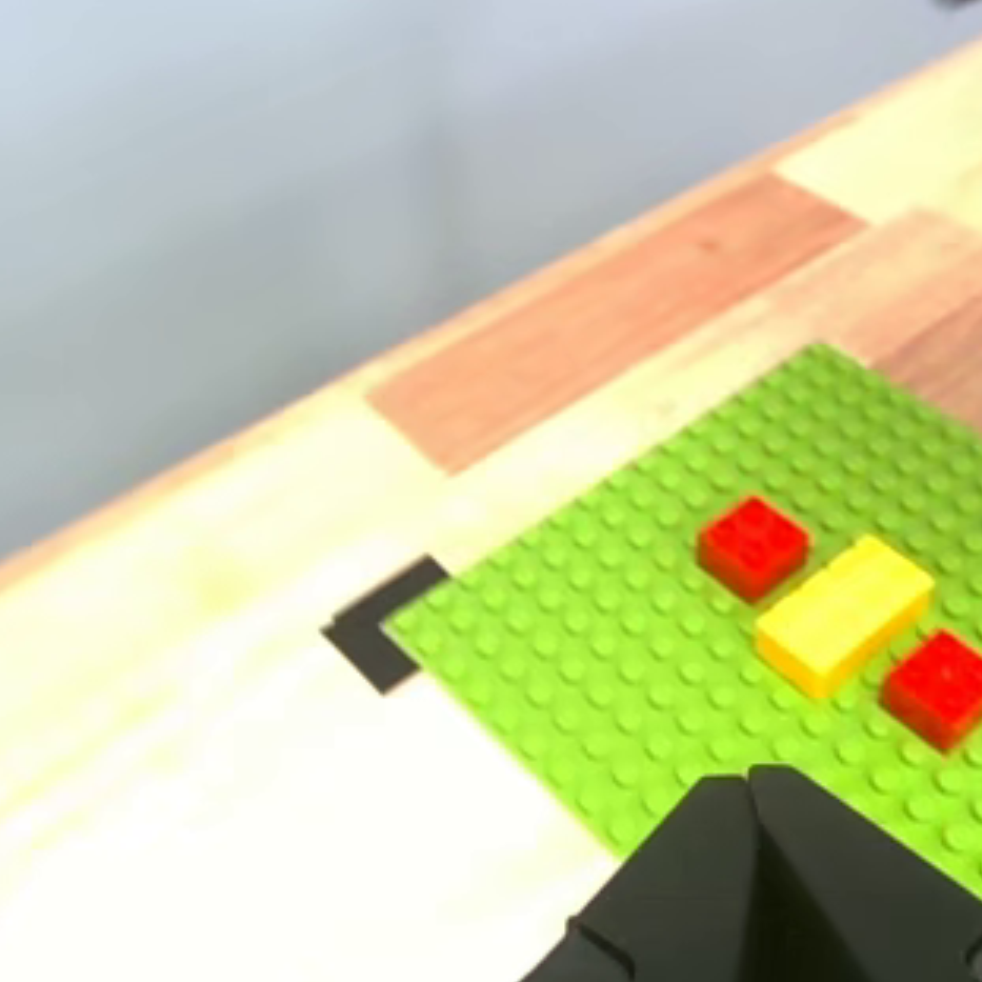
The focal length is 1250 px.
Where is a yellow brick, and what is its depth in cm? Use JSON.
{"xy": [873, 595], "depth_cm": 47.3}
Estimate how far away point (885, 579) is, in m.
0.478
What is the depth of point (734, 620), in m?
0.488
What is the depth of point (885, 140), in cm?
72.3
